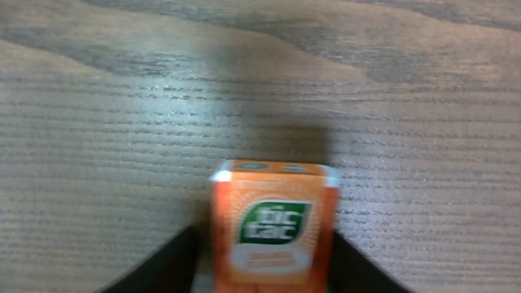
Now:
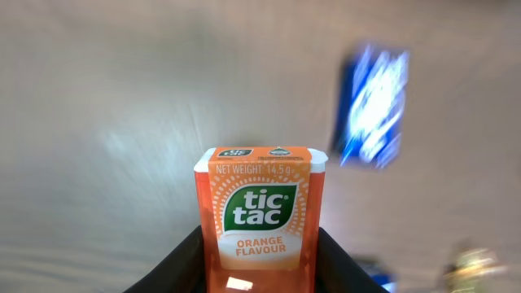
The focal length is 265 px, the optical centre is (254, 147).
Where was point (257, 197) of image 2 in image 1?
moved
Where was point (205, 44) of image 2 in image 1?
[411, 58]
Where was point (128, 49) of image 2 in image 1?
[227, 86]
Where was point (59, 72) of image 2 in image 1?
[87, 153]
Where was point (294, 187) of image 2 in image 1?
moved
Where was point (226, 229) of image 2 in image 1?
moved
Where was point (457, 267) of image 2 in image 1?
out of view
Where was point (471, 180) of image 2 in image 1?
out of view
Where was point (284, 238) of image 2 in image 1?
moved
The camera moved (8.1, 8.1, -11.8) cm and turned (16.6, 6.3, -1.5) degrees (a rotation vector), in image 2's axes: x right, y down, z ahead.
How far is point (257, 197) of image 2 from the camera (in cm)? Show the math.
In image 1: it moved, so can't triangulate
Depth by eye ≈ 7.6 cm
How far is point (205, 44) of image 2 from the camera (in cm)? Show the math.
In image 1: (411, 58)
Lens distortion: small
With the camera's turn undone = (411, 58) rotated by (-16.6, -6.3, 1.5) degrees = (369, 144)
Disparity in x = 369 - 205 = 164 px
Pixels from centre = 369 - 254 = 115 px
Depth = (focal length × move right - pixels from centre × move ahead) / disparity = (265 × 8.1 - 115 × (-11.8)) / 164 = (2146.5 - (-1357)) / 164 = 3503.5 / 164 = 21.4 cm
